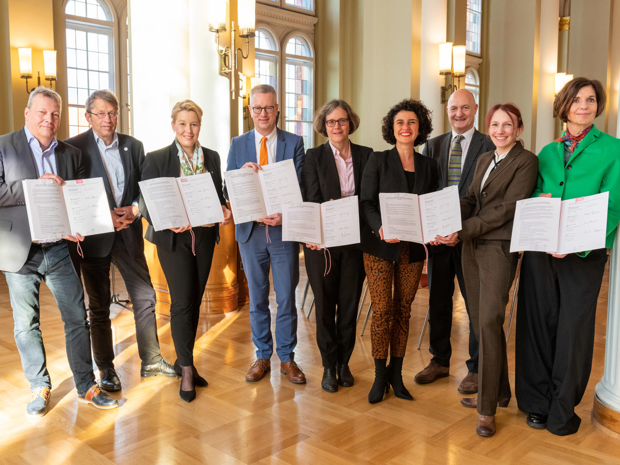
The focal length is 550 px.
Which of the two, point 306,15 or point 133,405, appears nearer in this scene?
point 133,405

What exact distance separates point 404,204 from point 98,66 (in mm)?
7396

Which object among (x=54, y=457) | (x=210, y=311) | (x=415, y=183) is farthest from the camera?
(x=210, y=311)

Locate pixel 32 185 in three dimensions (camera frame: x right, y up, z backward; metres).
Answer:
(-1.33, 0.23, -2.65)

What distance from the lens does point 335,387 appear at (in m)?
3.22

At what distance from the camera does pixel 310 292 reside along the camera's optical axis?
6.08 meters

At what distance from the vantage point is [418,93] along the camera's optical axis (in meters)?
5.94

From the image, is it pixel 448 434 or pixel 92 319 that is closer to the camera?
pixel 448 434

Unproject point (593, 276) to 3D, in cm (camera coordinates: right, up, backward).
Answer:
(129, -20, -254)

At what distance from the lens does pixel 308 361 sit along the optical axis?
3.79 m

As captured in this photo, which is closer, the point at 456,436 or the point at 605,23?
the point at 456,436

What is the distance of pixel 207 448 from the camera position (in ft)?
8.33

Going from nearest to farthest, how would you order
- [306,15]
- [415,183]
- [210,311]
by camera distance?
[415,183] → [210,311] → [306,15]

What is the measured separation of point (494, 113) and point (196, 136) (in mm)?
1591

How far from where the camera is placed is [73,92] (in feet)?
27.6

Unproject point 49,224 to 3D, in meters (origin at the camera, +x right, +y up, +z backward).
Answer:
(-1.27, 0.04, -2.69)

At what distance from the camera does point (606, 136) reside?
2553mm

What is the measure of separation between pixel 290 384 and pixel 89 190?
161 centimetres

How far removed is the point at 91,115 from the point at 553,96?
32.1 feet

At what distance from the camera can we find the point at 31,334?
9.51ft

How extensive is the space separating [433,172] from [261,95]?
1065 millimetres

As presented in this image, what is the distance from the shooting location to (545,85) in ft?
34.4

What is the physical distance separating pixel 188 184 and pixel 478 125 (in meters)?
10.7
